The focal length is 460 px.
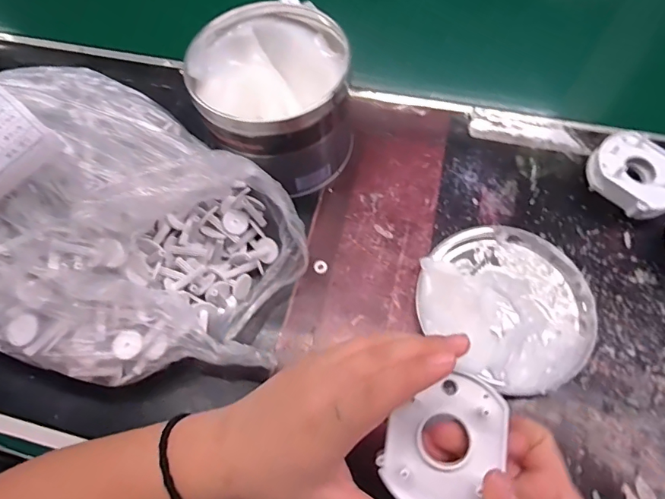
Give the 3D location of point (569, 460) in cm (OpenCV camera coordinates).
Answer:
(15.9, 14.1, 30.9)

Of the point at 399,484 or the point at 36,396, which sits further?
the point at 36,396

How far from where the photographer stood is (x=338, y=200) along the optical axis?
15.87 inches

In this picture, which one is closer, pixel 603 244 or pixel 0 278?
pixel 0 278

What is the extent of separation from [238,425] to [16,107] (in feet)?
0.734

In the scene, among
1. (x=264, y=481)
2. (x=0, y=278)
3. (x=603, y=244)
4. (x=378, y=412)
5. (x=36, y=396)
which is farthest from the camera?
(x=603, y=244)

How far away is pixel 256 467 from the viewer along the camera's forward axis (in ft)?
0.734

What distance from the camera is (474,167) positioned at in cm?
41.5

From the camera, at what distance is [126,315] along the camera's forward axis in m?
0.321

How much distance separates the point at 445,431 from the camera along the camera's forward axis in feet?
0.763

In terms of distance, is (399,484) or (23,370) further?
(23,370)

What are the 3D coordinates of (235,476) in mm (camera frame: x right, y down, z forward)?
(-49, 115, 232)

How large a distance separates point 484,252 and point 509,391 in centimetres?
11.1

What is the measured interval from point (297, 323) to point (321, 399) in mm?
140

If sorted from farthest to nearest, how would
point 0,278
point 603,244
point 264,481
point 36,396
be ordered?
point 603,244, point 36,396, point 0,278, point 264,481

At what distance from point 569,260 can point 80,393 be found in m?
0.386

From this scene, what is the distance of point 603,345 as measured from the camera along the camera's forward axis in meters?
0.342

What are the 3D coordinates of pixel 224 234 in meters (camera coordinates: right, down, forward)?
(-0.086, -0.012, 0.362)

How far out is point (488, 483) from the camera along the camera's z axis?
0.208m

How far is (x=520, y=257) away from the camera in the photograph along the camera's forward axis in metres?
0.374

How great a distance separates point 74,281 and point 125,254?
0.118ft

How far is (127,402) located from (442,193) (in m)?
0.308

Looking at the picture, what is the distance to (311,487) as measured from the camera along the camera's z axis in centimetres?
21.8
